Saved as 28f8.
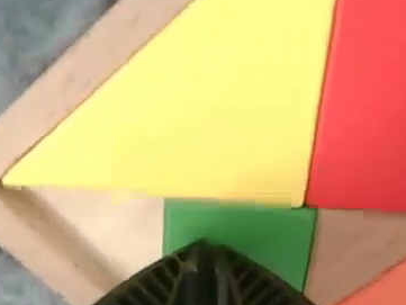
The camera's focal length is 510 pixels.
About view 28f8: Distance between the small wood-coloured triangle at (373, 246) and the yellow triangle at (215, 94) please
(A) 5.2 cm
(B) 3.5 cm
A
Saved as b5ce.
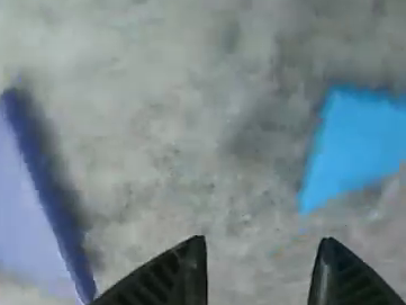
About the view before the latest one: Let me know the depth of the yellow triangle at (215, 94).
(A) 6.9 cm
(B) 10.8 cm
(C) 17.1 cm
B
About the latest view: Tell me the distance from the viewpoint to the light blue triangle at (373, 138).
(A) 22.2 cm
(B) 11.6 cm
B
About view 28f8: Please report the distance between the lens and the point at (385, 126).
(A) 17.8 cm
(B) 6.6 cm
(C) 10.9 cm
C
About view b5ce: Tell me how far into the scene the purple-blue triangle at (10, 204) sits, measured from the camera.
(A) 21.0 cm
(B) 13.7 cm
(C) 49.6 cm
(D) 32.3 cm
B
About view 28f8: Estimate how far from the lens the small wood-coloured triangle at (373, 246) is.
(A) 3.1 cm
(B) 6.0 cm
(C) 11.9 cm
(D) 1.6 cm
C
